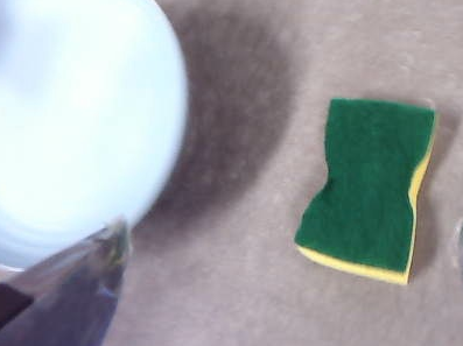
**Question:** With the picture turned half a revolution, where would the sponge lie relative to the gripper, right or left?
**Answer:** Left

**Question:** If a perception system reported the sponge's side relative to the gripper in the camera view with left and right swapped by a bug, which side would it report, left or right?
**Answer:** Left

